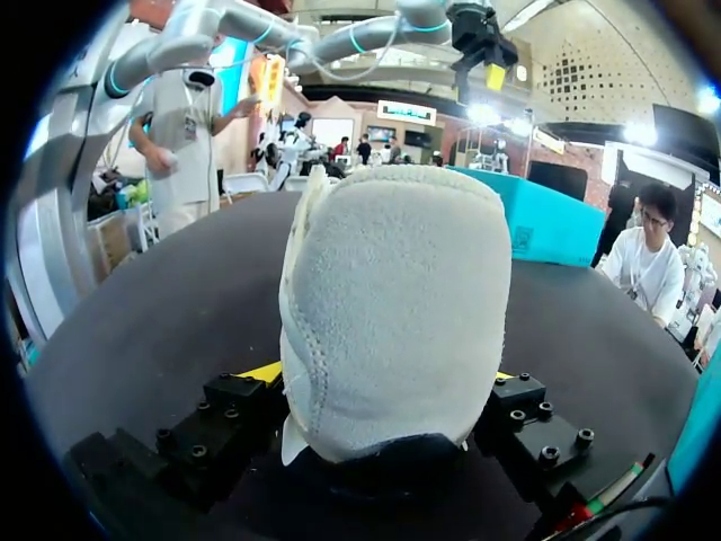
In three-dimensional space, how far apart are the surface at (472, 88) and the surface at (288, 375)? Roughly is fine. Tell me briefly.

Close to 7.32 metres.

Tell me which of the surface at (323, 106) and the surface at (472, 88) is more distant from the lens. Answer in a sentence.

It would be the surface at (323, 106).

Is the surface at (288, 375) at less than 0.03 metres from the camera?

no

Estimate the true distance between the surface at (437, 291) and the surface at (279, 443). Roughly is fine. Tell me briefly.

roughly 0.11 metres

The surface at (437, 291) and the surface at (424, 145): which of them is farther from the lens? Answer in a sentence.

The surface at (424, 145) is the more distant one.

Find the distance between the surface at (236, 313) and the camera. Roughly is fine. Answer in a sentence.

Its depth is about 0.18 metres.

